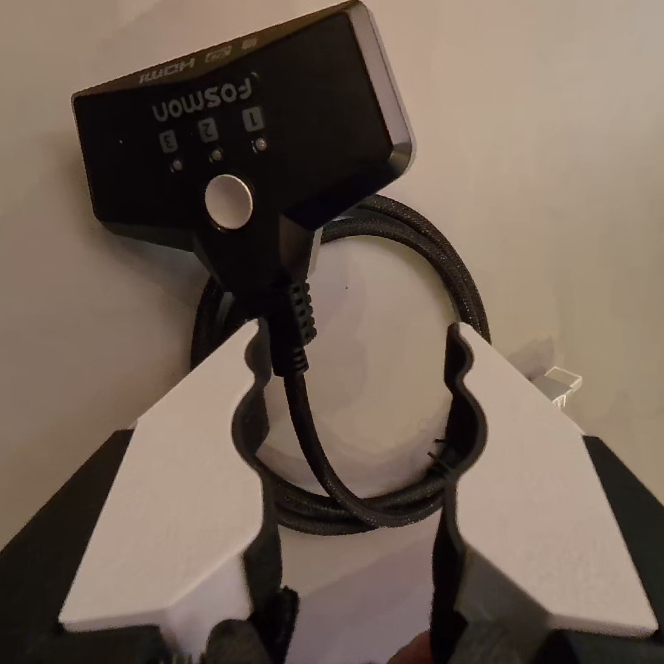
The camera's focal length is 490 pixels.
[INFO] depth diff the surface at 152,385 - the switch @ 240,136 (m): 0.04
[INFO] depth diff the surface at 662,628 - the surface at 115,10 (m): -0.12
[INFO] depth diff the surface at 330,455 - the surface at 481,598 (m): 0.13
